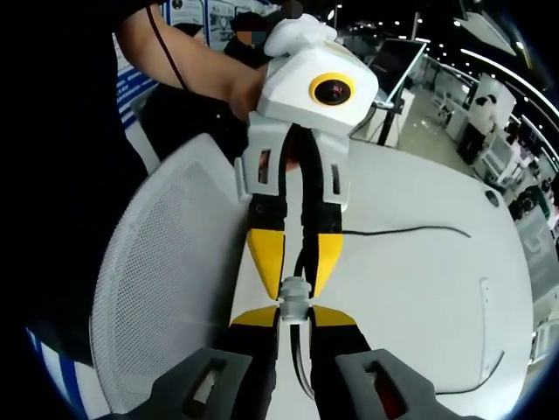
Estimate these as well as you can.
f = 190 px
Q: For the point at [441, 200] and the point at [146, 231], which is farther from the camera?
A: the point at [441, 200]
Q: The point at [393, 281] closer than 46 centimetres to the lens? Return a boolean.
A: true
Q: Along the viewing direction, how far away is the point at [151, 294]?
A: around 18.1 centimetres
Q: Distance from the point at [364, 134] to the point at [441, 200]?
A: around 161.5 centimetres
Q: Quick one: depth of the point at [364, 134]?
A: around 172.0 centimetres
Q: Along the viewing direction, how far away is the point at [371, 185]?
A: around 40.8 centimetres
